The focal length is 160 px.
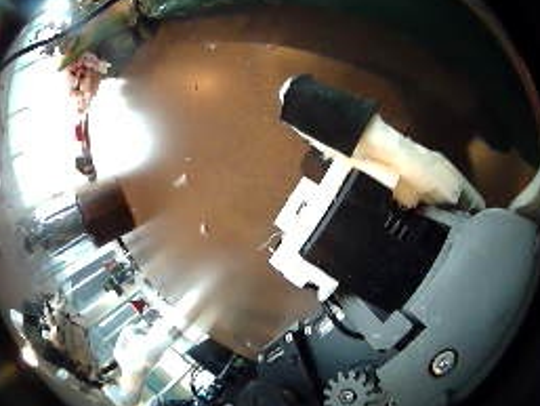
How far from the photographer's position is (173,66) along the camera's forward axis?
75 mm

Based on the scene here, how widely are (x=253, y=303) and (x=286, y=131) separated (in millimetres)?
149

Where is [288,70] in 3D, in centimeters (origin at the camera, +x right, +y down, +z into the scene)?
(0.9, -5.6, 5.3)

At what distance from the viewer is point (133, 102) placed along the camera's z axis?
0.367ft

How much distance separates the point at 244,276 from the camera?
0.12 meters

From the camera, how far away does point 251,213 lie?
0.306ft

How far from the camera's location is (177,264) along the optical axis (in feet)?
0.64

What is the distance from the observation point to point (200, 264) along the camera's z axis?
0.15 metres

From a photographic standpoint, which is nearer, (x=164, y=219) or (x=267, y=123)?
(x=267, y=123)

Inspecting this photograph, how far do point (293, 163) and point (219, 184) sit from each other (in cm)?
4.9

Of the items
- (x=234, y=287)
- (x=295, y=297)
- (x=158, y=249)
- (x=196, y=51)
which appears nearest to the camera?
(x=196, y=51)

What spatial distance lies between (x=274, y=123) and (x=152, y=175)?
142mm

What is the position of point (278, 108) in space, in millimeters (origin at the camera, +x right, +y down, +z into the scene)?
(4, -41, 62)

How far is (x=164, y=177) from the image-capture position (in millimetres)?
125

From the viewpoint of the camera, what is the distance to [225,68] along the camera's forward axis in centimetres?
6.3

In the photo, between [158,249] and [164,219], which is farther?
[158,249]

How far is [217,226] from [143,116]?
5.05 inches

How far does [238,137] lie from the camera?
77 millimetres

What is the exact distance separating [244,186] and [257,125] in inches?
1.33

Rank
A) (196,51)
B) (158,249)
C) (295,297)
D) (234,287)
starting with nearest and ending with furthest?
(196,51) < (295,297) < (234,287) < (158,249)

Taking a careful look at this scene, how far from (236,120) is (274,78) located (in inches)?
1.11

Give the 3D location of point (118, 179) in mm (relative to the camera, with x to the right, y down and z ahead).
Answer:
(-272, -35, 210)

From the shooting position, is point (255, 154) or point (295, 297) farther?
point (295, 297)
